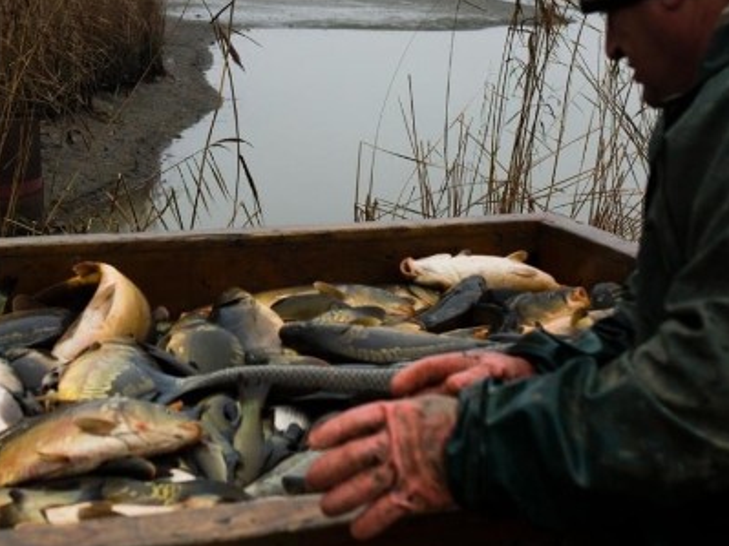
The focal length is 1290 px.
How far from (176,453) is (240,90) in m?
13.4

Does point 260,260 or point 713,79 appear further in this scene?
point 260,260

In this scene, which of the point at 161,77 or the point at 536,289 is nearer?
the point at 536,289

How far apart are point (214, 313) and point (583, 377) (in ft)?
6.95

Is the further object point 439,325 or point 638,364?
point 439,325

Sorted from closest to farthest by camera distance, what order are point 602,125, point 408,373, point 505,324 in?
point 408,373 → point 505,324 → point 602,125

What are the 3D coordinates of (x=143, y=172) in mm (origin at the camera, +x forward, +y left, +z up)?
(10501, 1822, 826)

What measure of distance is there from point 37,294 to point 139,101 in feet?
28.1

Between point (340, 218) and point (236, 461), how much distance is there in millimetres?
7228

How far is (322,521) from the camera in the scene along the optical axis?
7.42ft

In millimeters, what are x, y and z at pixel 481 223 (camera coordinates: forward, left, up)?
(4797, -427, 184)

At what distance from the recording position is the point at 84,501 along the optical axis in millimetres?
2736

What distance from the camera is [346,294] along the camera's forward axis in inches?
168

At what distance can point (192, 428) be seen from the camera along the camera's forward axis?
2.99m

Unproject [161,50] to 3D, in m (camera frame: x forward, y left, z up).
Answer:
(13.15, 2.10, 2.31)

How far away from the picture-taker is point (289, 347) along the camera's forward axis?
3.86 m

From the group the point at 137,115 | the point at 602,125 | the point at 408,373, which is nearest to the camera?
the point at 408,373

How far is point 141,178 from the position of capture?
33.7 feet

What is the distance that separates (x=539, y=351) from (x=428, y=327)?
4.05 ft

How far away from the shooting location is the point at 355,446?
2278 mm

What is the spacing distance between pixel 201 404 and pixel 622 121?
437 cm

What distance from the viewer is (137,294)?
3.90 meters

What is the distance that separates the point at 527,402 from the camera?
211 centimetres
